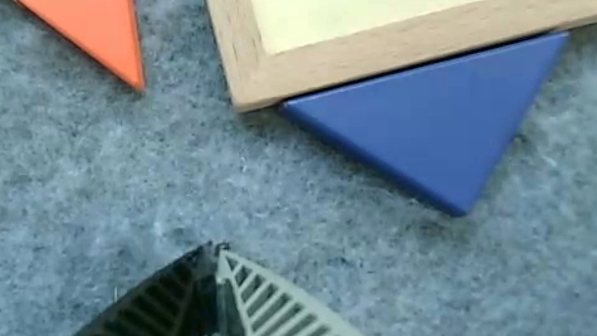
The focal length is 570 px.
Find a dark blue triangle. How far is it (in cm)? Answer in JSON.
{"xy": [436, 126], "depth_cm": 12.3}
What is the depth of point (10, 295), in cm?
13.3
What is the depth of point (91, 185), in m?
0.134
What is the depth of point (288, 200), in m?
0.132
